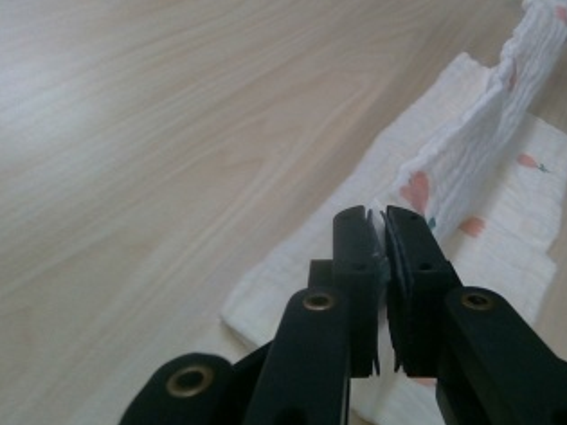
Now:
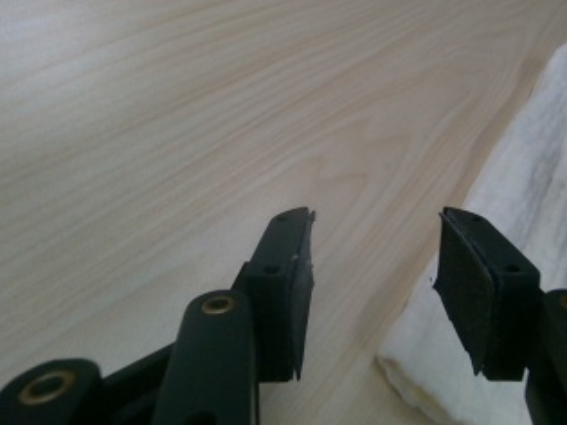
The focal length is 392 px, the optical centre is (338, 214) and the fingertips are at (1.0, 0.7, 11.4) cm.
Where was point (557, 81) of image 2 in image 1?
[452, 72]
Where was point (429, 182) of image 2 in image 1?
[316, 160]
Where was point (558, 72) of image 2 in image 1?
[455, 66]
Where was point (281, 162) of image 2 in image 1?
[191, 157]
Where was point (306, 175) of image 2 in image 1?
[212, 164]
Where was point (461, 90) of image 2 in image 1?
[354, 86]
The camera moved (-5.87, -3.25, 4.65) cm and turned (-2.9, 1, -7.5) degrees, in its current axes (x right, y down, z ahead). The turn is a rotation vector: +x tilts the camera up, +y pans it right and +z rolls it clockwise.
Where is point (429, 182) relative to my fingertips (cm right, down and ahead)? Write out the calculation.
Match in image 1: (316, 160)
Lens distortion: small
Corrected for the turn = (316, 160) rotated by (2.9, -1, 7.5) degrees = (318, 137)
Parallax in x = 318 - 429 = -111 px
Pixels from centre = 318 - 338 = -20 px
Depth = (focal length * move right - pixels from centre * move ahead) / parallax = (392 * (-5.87) - (-20) * 4.65) / (-111) = (-2301.04 - (-93)) / (-111) = -2208.04 / (-111) = 19.9 cm
Right of the camera = (x - centre x) * depth / focal length = (429 - 338) * 19.9 / 392 = 4.6 cm
Down from the camera = (y - centre y) * depth / focal length = (182 - 214) * 19.9 / 392 = -1.6 cm
From the fingertips = (right, down, depth) - fingertips = (4.6, -1.6, 19.9) - (1.0, 0.7, 11.4) = (3.6, -2.3, 8.5) cm
Would the fingertips close on that exact spot? no
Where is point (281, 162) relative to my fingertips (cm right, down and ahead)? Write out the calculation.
Match in image 1: (191, 157)
Lens distortion: small
Corrected for the turn = (191, 157) rotated by (2.9, -1, 7.5) degrees = (192, 117)
Parallax in x = 192 - 281 = -89 px
Pixels from centre = 192 - 338 = -146 px
Depth = (focal length * move right - pixels from centre * move ahead) / parallax = (392 * (-5.87) - (-146) * 4.65) / (-89) = (-2301.04 - (-678.9)) / (-89) = -1622.14 / (-89) = 18.2 cm
Right of the camera = (x - centre x) * depth / focal length = (281 - 338) * 18.2 / 392 = -2.6 cm
Down from the camera = (y - centre y) * depth / focal length = (162 - 214) * 18.2 / 392 = -2.4 cm
From the fingertips = (right, down, depth) - fingertips = (-2.6, -2.4, 18.2) - (1.0, 0.7, 11.4) = (-3.6, -3.1, 6.8) cm
Would the fingertips close on that exact spot? no
